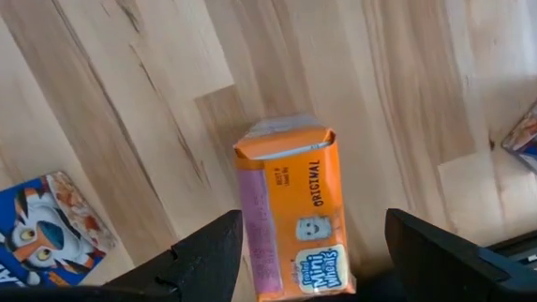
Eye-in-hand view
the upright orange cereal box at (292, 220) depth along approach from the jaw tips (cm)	0.8
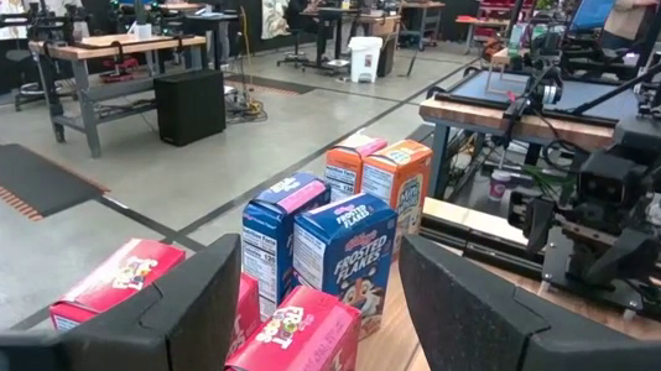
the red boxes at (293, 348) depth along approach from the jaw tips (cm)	5.2
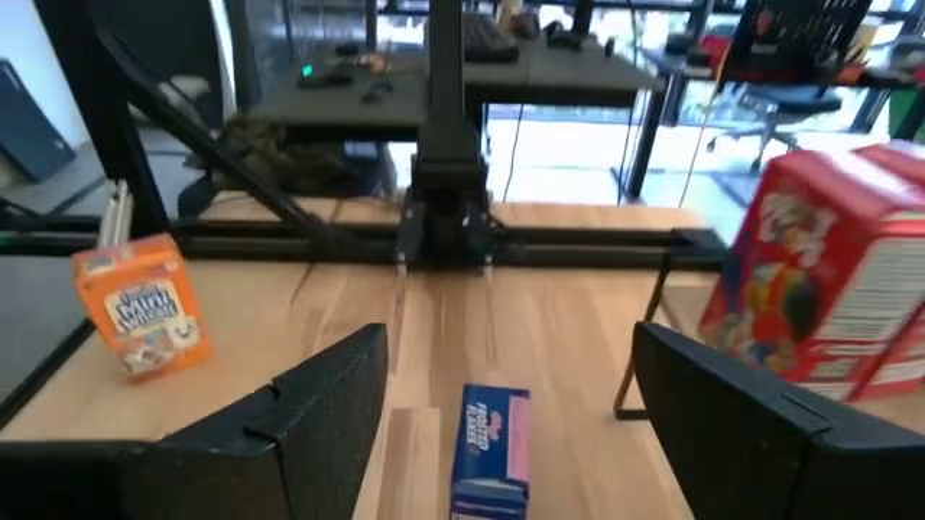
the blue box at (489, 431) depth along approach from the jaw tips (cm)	11.7
